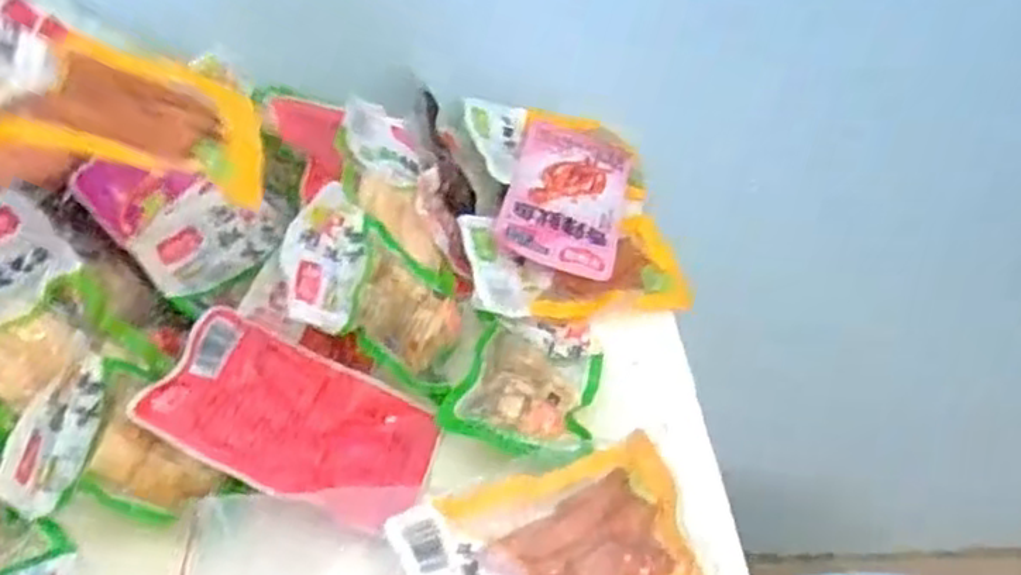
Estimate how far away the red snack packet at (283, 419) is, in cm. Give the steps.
Edges: (173, 368), (422, 490)
Real size: about 13.7 cm
Apparent size = sqrt((422 - 173)^2 + (490 - 368)^2) = 277 px
Focal length: about 940 px
Distance from the camera = focal length * real size / apparent size = 940 * 13.7 / 277 = 46.5 cm
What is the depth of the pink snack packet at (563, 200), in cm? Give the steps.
Edges: (590, 134), (548, 267)
Real size: about 9.2 cm
Apparent size = sqrt((590 - 548)^2 + (267 - 134)^2) = 139 px
Distance from the camera = focal length * real size / apparent size = 940 * 9.2 / 139 = 62.2 cm
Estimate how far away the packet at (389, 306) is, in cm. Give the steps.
Edges: (292, 221), (470, 358)
Real size: about 11.9 cm
Apparent size = sqrt((470 - 292)^2 + (358 - 221)^2) = 225 px
Distance from the camera = focal length * real size / apparent size = 940 * 11.9 / 225 = 49.7 cm
